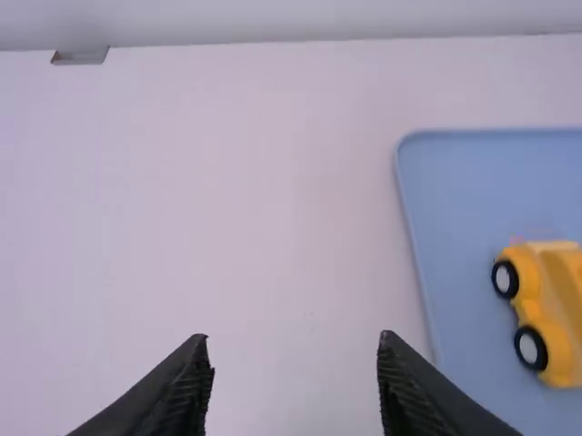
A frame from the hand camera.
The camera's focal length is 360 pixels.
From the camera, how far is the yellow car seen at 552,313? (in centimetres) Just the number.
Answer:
22.6
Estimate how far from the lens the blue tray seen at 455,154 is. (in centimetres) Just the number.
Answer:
33.9
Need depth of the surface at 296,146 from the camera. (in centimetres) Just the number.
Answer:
34.8
